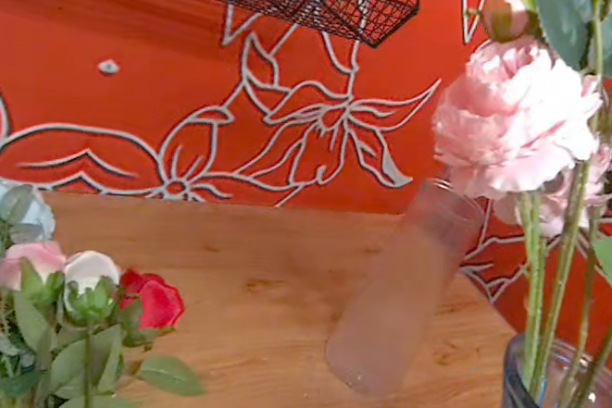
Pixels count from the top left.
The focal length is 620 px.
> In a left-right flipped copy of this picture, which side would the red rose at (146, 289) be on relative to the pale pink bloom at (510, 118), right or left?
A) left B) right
B) right
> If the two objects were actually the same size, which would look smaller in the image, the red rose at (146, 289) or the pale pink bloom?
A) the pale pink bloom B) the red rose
B) the red rose
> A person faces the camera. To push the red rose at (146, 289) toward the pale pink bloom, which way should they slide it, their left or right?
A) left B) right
A) left
